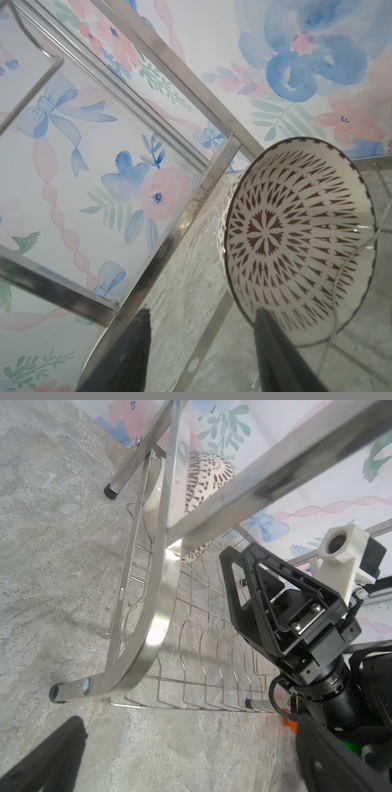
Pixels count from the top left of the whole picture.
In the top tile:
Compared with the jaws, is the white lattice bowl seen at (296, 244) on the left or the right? right
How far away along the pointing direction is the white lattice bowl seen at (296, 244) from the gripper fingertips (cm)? 6.7
